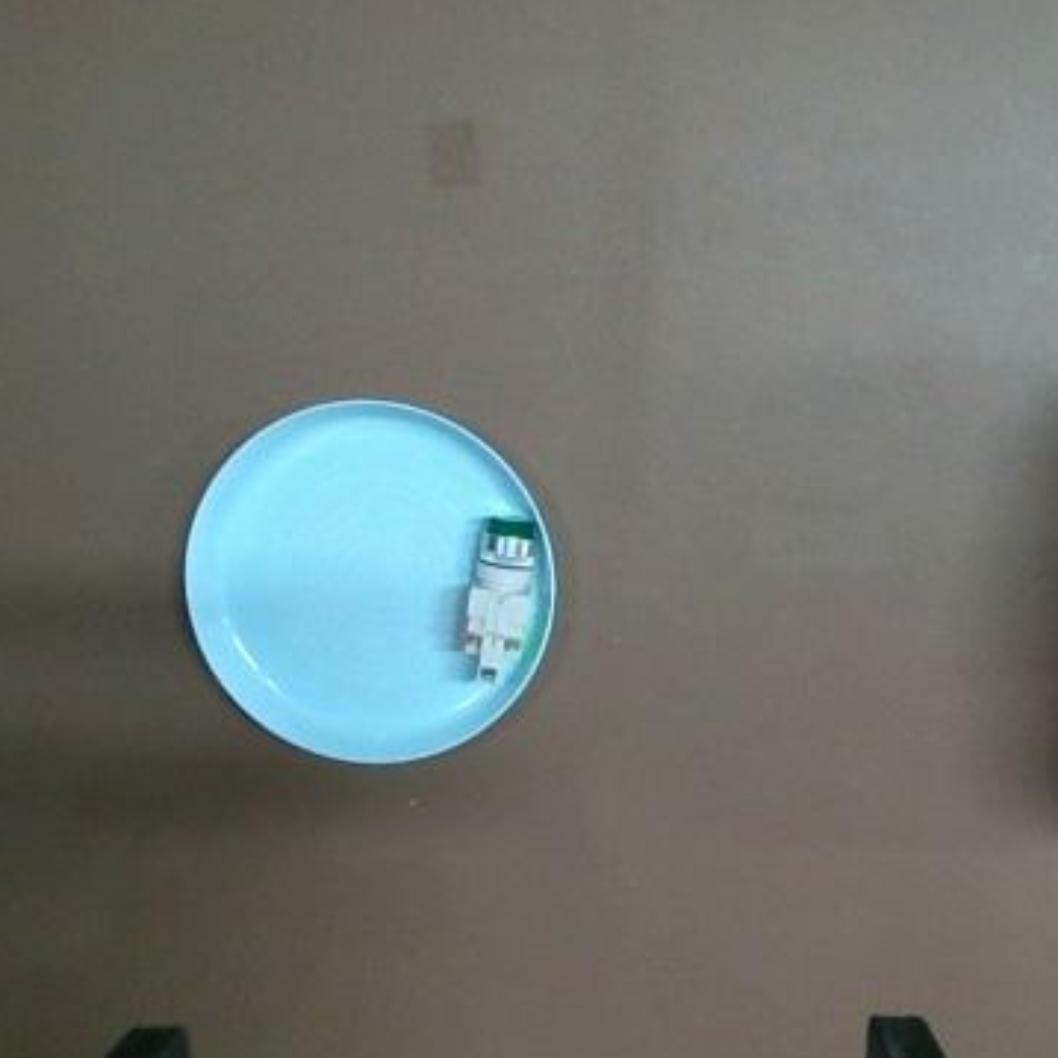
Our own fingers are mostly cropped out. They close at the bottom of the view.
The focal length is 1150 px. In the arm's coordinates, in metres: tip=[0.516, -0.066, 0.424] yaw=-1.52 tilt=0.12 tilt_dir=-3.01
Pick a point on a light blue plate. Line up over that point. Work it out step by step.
Light blue plate: at (334, 543)
Where the gripper would land: (578, 561)
Error right in the image ≈ -0.124 m
Error up in the image ≈ 0.012 m
Image right, in the arm's axes = (cos(yaw), sin(yaw)) = (cos(-1.52), sin(-1.52)) = (0.051, -0.999)
Image up, in the arm's axes = (-sin(yaw), cos(yaw)) = (0.999, 0.051)
Move = error right × image right + error up × image up = -0.124 × (0.051, -0.999) + 0.012 × (0.999, 0.051) = (0.006, 0.124) m
Target = tip + move = (0.516, -0.066) + (0.006, 0.124) = (0.522, 0.058) m
Distance to move = √(0.006² + 0.124²) = 0.124 m
Lined up already (within 0.02 m)? 0.124 ≥ 0.02, so no
